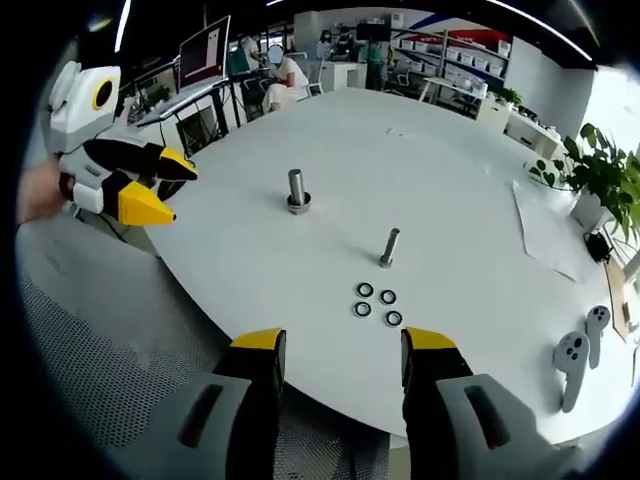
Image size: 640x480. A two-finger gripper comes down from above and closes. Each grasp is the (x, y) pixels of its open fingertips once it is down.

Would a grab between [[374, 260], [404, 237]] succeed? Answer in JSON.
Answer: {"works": true}

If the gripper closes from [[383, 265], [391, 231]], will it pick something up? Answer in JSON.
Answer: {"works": true}

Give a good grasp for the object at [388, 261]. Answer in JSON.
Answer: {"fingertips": [[379, 241], [401, 255]]}

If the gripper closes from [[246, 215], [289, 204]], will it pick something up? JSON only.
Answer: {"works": false, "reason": "misses"}

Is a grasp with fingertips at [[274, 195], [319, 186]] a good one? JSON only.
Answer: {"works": true}

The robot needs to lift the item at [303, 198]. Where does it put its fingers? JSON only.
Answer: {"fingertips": [[286, 192], [307, 186]]}

